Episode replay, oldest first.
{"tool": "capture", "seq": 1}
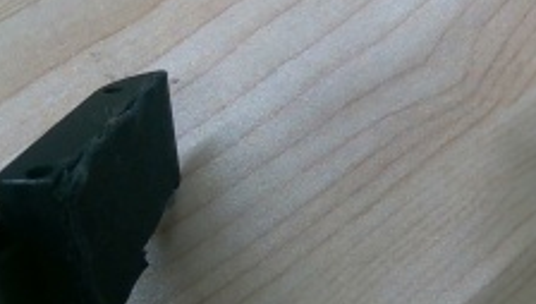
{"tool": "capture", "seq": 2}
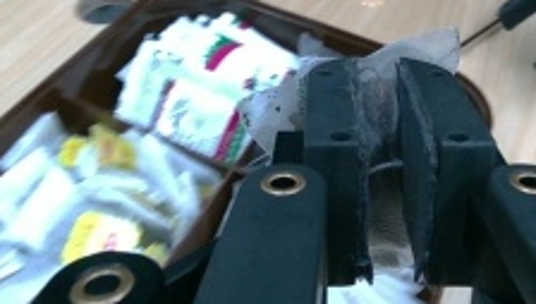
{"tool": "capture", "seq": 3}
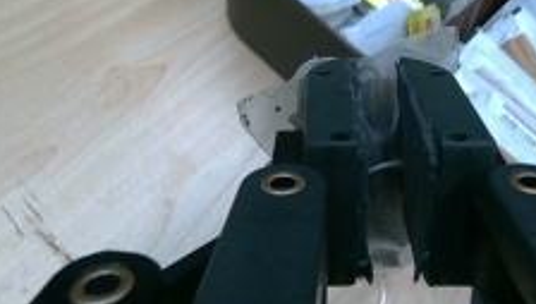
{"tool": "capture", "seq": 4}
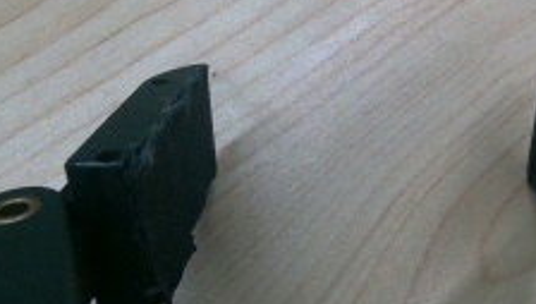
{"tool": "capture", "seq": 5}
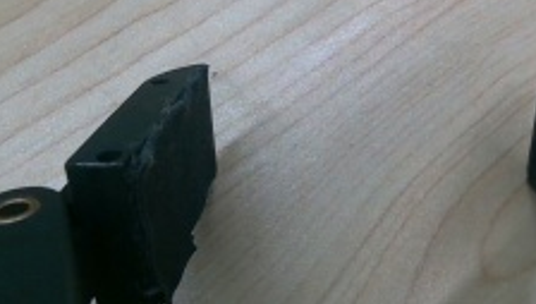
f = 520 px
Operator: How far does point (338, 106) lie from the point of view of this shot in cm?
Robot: 11.0cm.
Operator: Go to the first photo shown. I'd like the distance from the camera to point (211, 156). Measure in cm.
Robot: 10.6cm.
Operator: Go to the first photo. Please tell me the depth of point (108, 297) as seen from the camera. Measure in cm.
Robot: 7.4cm.
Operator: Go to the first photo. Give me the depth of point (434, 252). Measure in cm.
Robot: 9.4cm.
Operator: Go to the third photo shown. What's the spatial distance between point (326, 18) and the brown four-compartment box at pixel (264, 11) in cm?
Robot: 3.1cm.
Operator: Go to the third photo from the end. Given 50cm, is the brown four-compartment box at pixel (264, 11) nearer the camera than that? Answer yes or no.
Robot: Yes.
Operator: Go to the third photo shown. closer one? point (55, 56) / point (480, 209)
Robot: Point (480, 209).
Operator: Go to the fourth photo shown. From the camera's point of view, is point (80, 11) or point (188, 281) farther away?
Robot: Point (80, 11).
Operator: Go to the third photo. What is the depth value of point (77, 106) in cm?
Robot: 26.8cm.
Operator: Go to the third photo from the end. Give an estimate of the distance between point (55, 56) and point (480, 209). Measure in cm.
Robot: 25.4cm.
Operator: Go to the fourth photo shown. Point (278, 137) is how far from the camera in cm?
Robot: 10.9cm.
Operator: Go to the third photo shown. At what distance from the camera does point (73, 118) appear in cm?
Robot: 26.4cm.
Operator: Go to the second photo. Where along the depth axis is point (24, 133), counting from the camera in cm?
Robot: 32.1cm.
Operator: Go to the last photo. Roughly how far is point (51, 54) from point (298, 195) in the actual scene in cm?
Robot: 6.5cm.
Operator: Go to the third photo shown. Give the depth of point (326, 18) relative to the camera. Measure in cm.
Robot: 24.0cm.
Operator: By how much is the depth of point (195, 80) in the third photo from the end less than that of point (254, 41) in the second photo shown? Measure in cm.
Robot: 8.8cm.
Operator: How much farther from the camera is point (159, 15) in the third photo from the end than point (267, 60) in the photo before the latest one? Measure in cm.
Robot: 18.1cm.
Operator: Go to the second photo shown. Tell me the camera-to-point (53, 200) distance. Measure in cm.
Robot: 28.8cm.
